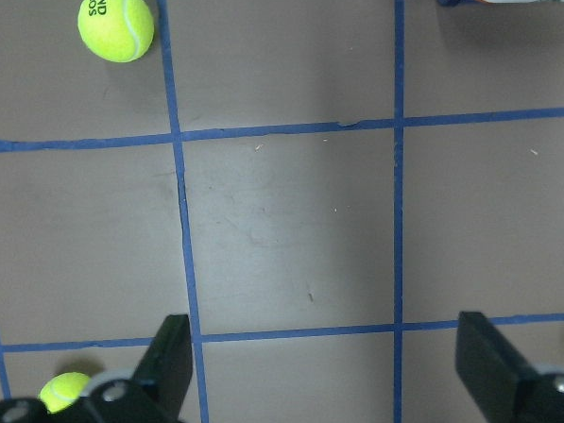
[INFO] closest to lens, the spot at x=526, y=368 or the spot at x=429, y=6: the spot at x=526, y=368
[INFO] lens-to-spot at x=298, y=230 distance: 50.0 cm
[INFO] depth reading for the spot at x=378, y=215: 49.5 cm
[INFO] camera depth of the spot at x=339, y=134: 47.6 cm
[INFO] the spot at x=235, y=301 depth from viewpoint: 51.9 cm
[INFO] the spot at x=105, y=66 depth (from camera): 46.4 cm
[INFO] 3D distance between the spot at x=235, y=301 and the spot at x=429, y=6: 38.3 cm
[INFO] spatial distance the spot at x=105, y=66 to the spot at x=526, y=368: 47.3 cm
